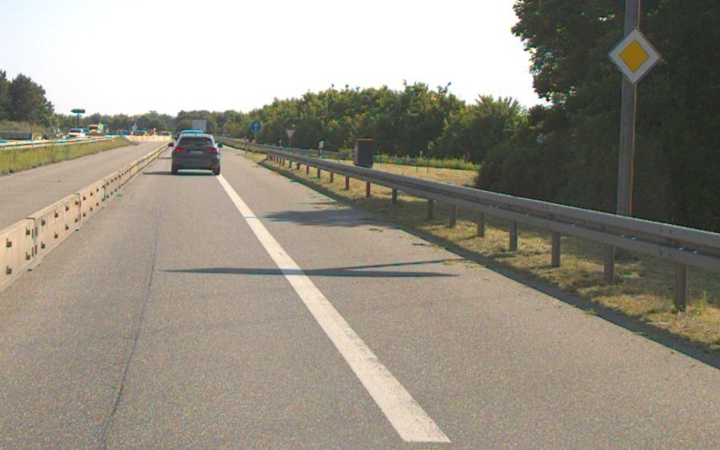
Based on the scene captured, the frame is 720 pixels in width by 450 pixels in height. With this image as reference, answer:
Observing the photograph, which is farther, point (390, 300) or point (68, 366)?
point (390, 300)

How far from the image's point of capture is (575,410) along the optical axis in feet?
25.7

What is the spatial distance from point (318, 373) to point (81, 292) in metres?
4.68

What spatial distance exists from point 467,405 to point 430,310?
404 cm

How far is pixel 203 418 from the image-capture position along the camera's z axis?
7.29m

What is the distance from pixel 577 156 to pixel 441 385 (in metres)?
22.7

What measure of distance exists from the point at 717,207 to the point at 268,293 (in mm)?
14785

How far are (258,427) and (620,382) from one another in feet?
8.92

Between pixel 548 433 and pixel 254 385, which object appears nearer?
pixel 548 433

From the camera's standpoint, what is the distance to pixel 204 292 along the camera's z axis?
13.0 meters

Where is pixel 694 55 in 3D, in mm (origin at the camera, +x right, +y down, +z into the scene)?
(7847, -3840, 31507)

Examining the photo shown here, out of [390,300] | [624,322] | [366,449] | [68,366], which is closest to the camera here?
[366,449]

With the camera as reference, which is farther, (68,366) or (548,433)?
(68,366)

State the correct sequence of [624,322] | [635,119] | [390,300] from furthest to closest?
[635,119]
[390,300]
[624,322]

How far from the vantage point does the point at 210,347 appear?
9.62m

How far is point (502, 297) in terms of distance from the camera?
13139mm

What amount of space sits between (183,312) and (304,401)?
3795 mm

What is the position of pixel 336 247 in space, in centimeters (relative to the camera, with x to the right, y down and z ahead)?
(-34, 31, 1849)

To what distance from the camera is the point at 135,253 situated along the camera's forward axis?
1700 centimetres

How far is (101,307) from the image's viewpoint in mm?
11705

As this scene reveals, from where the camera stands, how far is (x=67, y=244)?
18.0 metres

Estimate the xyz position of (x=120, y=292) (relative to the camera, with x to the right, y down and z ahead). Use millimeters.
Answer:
(-2354, 636, 12726)

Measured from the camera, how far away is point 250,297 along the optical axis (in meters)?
12.7
